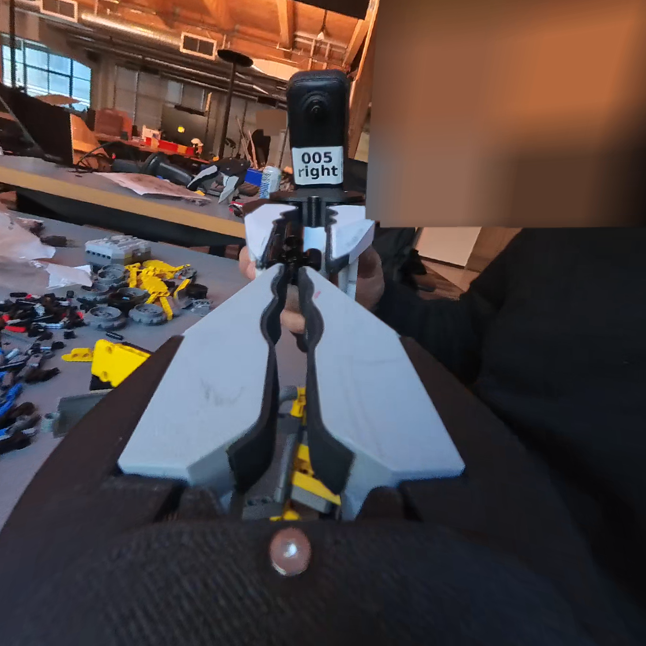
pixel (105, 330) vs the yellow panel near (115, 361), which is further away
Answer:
pixel (105, 330)
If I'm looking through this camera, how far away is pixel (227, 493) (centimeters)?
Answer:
about 7.2 centimeters
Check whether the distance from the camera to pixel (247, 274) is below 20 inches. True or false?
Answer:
true
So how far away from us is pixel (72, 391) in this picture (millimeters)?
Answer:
about 261 millimeters
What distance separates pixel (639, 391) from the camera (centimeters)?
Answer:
about 21.2 centimeters
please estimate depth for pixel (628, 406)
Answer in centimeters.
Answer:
about 21.4 centimeters
